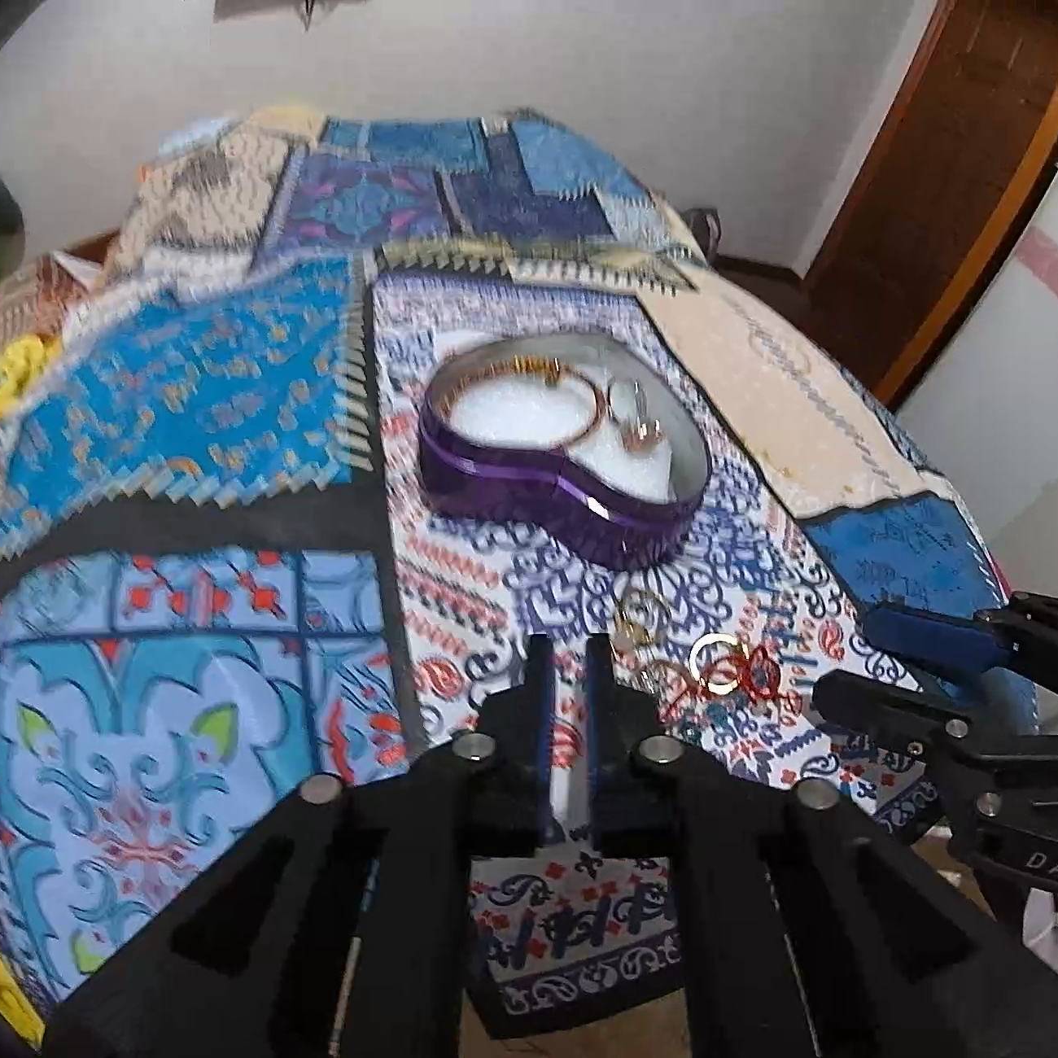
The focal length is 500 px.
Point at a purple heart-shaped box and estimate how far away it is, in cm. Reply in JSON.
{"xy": [469, 479], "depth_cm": 15.2}
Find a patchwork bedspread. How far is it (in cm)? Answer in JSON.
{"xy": [198, 589], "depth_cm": 12.0}
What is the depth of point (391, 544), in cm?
16.4
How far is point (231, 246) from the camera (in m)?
0.341
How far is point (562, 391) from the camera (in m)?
0.187
